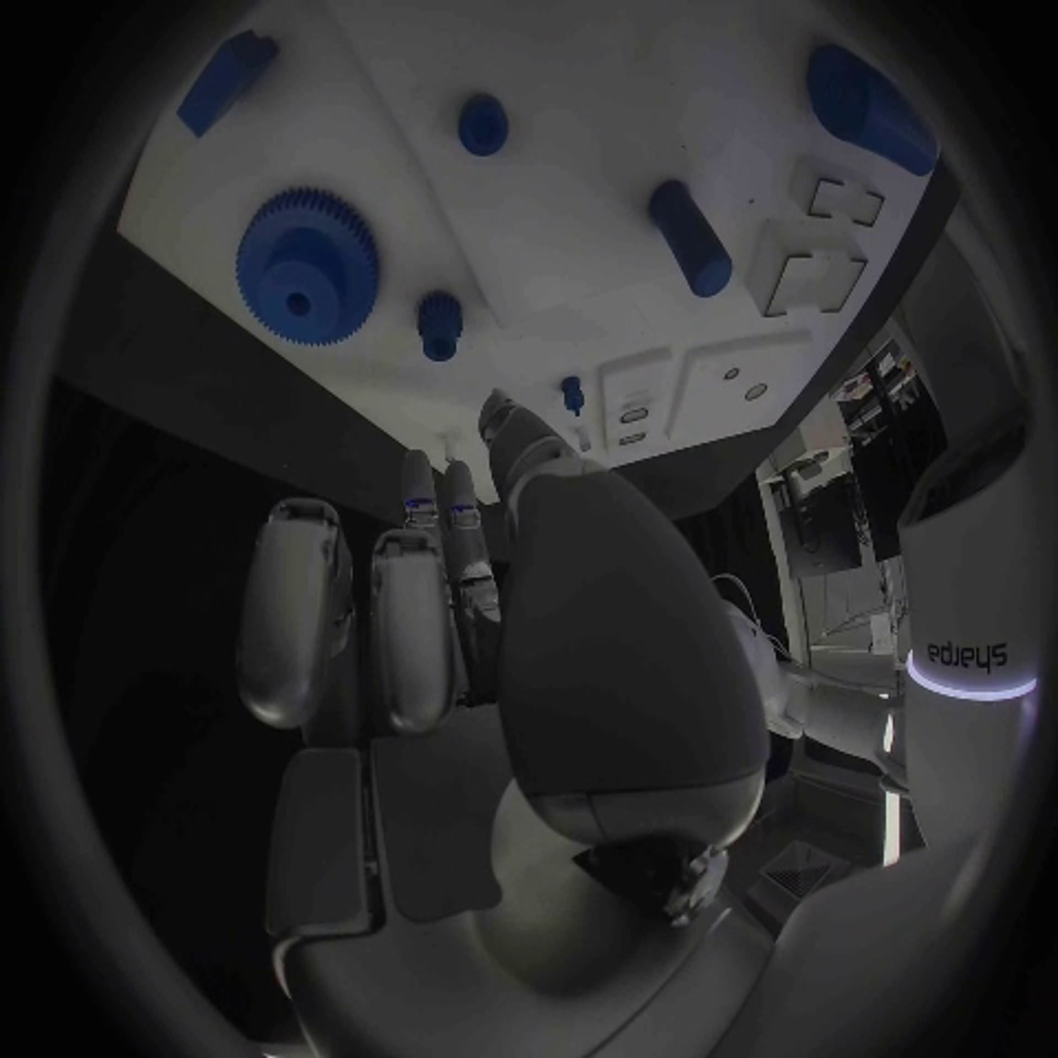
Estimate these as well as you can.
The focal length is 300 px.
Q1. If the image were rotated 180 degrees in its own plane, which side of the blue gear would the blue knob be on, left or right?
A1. left

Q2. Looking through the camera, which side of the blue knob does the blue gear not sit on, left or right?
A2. right

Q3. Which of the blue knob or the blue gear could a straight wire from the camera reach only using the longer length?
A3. the blue gear

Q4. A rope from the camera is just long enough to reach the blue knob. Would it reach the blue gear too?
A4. no

